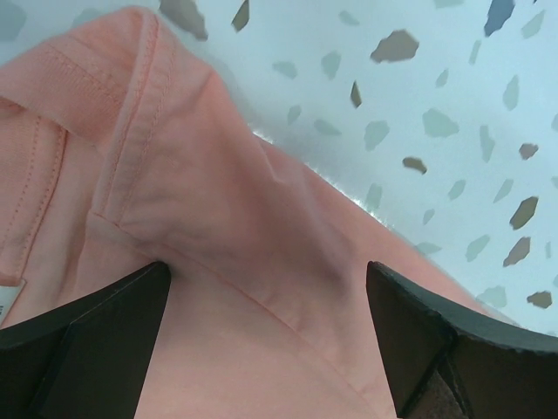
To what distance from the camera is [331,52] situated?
143 mm

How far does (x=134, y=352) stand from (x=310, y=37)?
136 millimetres

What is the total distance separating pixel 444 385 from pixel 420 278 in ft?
0.342

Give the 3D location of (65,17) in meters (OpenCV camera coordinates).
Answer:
(-0.079, -0.070, 0.121)

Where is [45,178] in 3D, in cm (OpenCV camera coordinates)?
(-9.1, -1.3, 12.9)

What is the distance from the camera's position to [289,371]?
16.8 centimetres

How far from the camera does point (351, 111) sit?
151 millimetres

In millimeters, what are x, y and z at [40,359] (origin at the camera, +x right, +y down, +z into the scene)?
(-50, 30, 69)

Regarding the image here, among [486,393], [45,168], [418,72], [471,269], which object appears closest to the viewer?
[486,393]

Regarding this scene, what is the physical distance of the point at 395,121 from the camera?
156 millimetres

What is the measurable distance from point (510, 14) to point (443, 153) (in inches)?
2.67

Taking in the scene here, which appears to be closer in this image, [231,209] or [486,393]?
[486,393]

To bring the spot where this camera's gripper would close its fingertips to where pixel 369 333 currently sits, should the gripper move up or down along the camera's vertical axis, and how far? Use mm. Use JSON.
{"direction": "down", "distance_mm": 37}

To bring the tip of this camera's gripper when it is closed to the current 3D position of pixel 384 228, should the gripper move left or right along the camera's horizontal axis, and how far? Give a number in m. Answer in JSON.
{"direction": "right", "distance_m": 0.057}

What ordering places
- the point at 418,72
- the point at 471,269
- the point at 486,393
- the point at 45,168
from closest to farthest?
the point at 486,393, the point at 45,168, the point at 418,72, the point at 471,269

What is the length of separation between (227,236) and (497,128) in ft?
0.466

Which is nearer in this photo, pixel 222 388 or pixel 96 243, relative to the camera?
pixel 96 243

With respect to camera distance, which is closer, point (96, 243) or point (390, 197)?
point (96, 243)

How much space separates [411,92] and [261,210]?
87 mm

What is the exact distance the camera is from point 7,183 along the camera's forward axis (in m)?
0.126

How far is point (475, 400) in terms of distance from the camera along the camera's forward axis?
66 millimetres

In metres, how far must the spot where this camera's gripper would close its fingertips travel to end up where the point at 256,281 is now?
0.010

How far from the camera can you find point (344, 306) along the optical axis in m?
0.164

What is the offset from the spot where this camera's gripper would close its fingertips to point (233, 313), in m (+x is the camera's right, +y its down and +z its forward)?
(-0.015, 0.022, 0.008)

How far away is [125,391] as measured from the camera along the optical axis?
0.106 meters

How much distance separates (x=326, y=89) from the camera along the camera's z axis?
146mm

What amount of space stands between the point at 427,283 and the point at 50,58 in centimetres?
19.1
